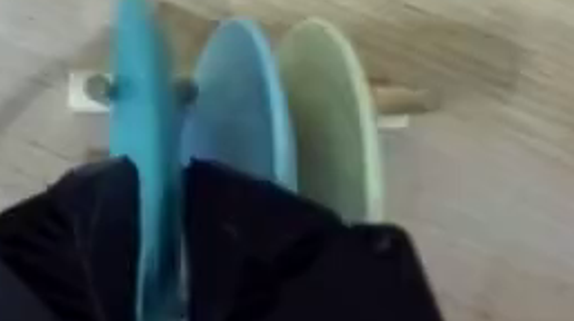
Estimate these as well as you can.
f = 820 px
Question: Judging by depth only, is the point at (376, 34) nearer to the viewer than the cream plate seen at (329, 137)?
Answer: no

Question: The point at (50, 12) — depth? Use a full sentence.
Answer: Judging by eye, the point at (50, 12) is 30.0 centimetres from the camera.

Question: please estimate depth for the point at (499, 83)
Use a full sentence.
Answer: The camera's distance to the point at (499, 83) comes out to 33.3 centimetres.

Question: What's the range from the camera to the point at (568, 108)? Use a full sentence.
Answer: From the lens, the point at (568, 108) is about 33.9 centimetres away.

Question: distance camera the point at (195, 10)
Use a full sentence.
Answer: The distance between the lens and the point at (195, 10) is 31.1 centimetres.

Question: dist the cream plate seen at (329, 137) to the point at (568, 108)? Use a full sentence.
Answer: The segment joining the cream plate seen at (329, 137) and the point at (568, 108) has a length of 15.0 centimetres.

